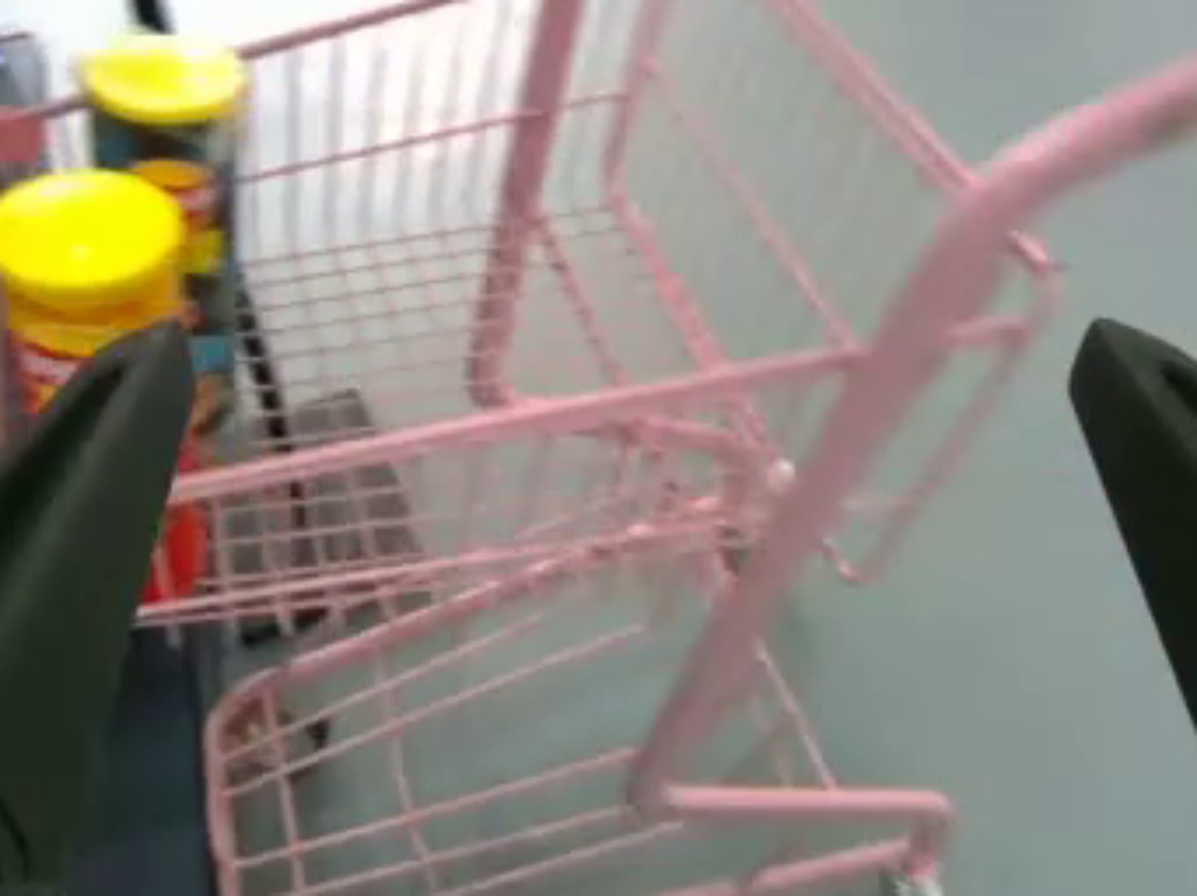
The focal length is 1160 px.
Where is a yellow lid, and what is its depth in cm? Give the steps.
Position in the image: (159, 78)
Edge pixels: (81, 70), (241, 87)
Apparent size = sqrt((241 - 81)**2 + (87 - 70)**2) = 161 px
Actual size ~ 6.6 cm
Depth = focal length * actual size / apparent size = 1160 * 6.6 / 161 = 47.6 cm
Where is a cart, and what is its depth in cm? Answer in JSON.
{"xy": [446, 820], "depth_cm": 106.1}
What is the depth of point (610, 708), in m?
1.145
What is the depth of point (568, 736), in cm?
112.5
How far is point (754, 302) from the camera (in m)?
1.603
